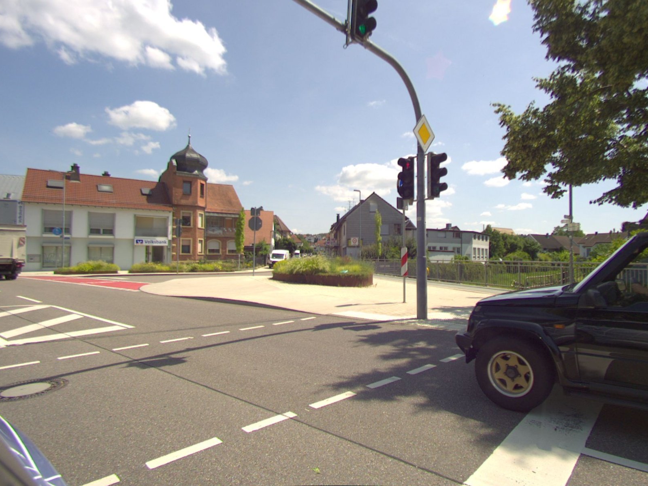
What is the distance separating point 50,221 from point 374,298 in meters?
36.1

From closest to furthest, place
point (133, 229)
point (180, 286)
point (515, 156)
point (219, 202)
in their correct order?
point (515, 156) < point (180, 286) < point (133, 229) < point (219, 202)

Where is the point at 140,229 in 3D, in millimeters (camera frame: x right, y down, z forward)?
(-18838, -1367, 42387)

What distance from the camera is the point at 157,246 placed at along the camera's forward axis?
41.7 meters

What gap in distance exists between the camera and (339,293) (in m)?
13.8

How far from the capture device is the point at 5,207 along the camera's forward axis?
53981 mm

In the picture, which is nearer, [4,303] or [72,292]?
[4,303]

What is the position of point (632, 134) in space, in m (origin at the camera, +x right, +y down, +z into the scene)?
(7.30, -2.49, 9.25)

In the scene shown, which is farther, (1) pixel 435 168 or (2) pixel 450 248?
(2) pixel 450 248

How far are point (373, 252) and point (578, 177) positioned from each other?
125 ft

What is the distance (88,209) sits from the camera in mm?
38673

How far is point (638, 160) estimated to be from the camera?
792cm

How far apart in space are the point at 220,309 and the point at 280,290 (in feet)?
11.8

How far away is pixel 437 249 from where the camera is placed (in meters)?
65.4

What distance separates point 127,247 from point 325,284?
31097mm

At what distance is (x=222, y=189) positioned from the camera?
2080 inches

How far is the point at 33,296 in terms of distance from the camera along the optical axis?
14981mm

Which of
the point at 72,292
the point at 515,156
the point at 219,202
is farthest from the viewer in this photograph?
the point at 219,202

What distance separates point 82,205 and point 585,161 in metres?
40.2

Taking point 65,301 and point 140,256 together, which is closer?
point 65,301

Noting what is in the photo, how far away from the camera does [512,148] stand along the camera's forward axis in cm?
1068

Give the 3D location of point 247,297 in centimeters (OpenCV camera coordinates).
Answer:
(-228, 158, 1218)

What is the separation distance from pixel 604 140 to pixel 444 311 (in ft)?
19.0
